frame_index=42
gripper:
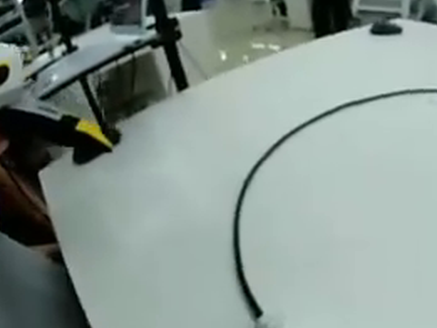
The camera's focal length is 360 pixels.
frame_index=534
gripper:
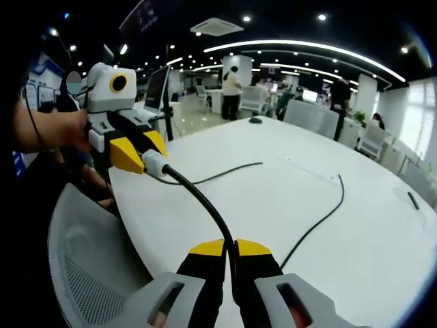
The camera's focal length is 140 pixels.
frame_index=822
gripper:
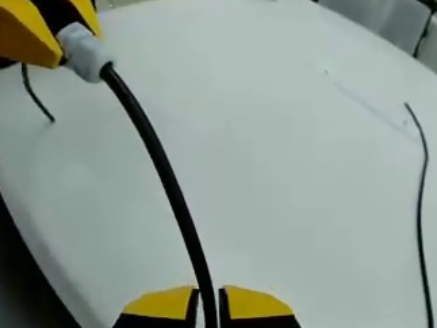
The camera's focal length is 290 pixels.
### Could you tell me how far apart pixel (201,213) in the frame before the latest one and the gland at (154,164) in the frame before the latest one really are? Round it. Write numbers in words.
twenty-five centimetres

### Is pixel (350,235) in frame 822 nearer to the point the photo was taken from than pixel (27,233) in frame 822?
no

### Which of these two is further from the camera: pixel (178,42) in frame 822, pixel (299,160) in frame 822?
pixel (178,42) in frame 822

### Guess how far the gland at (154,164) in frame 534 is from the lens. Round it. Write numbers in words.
eleven centimetres

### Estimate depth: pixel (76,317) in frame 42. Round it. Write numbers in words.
thirty-four centimetres

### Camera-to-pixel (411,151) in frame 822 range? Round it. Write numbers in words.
forty-four centimetres

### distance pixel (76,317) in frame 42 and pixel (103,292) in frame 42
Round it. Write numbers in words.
five centimetres

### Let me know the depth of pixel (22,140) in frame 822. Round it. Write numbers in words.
thirty-one centimetres

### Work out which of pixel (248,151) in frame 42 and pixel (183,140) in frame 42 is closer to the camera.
pixel (248,151) in frame 42

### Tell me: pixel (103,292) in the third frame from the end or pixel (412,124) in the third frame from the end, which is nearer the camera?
pixel (103,292) in the third frame from the end

